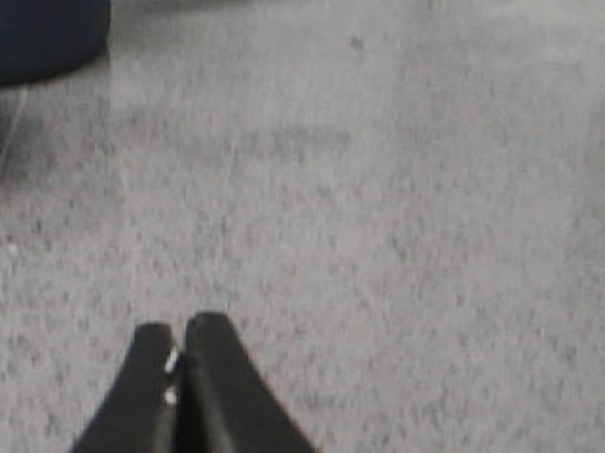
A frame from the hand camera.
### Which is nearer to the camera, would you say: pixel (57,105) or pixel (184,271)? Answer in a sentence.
That would be pixel (184,271).

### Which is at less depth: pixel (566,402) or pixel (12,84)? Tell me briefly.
Pixel (566,402), I think.

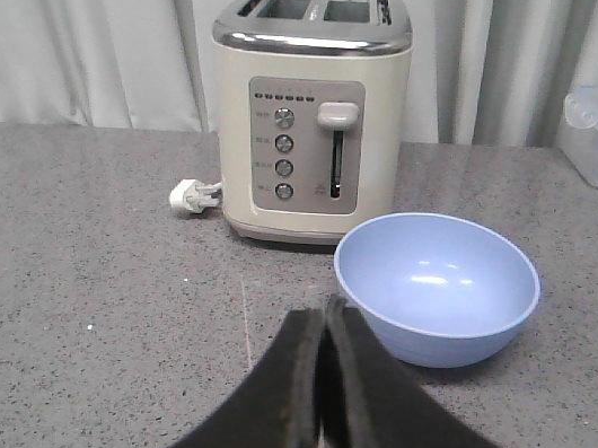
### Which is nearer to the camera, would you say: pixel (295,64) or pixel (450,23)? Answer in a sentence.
That would be pixel (295,64).

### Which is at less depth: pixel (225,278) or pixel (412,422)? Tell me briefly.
Pixel (412,422), I think.

